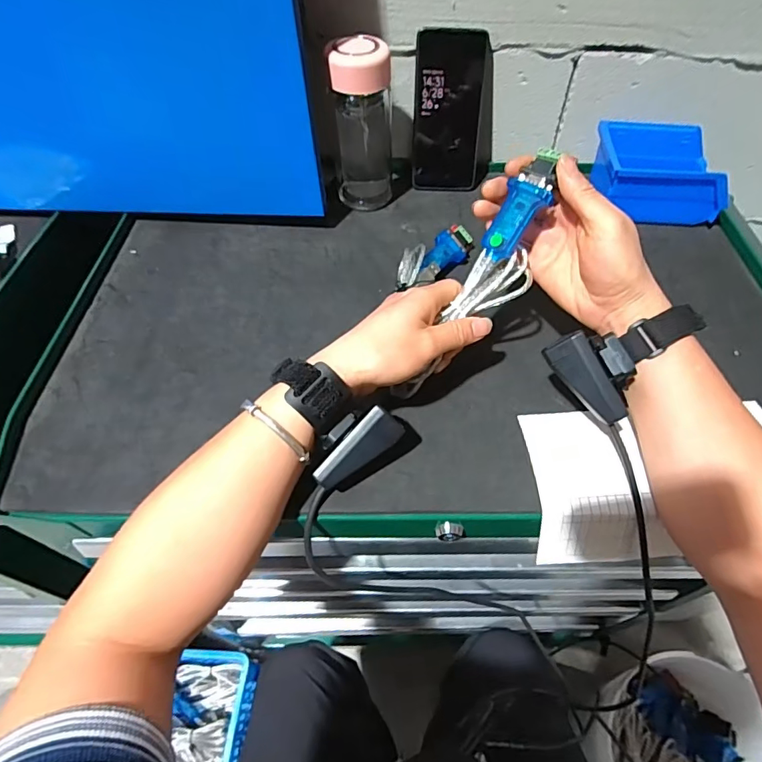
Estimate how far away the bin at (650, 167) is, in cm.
55.8
